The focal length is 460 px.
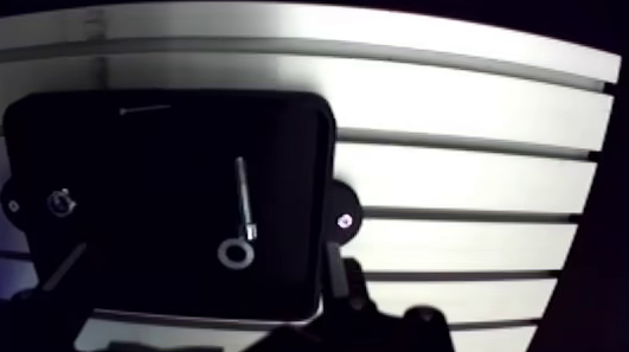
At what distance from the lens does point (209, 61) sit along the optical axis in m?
0.241

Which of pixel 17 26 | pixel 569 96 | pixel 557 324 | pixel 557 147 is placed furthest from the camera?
pixel 557 324

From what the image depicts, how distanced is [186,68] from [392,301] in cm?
21.1

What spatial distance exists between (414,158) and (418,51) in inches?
2.54

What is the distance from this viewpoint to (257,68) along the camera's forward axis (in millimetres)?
245

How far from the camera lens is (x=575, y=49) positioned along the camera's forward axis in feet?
0.815

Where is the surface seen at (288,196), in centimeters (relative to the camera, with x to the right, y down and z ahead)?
(-1.6, 1.2, 27.2)

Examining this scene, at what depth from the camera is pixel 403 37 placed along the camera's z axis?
0.243 m

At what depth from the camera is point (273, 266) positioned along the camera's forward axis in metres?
0.292

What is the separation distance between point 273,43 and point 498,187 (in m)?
0.170

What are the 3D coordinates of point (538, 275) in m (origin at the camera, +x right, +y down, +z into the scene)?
(0.178, 0.076, 0.321)

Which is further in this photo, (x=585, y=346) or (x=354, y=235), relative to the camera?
(x=585, y=346)

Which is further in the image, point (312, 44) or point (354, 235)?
point (354, 235)

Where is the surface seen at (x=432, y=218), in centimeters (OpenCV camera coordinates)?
(7.9, 2.8, 29.3)

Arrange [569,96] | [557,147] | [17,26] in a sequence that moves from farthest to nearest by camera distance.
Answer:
[557,147] → [569,96] → [17,26]

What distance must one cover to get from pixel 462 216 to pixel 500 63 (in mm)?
105

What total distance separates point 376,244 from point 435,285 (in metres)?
0.060

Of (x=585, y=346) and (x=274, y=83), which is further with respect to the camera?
(x=585, y=346)

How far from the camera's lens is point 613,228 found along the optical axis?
4.805 ft

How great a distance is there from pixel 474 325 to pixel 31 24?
1.258ft

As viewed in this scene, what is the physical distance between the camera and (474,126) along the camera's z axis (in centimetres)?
26.5

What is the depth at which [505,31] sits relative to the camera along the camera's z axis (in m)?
0.243

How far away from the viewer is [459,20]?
9.46 inches
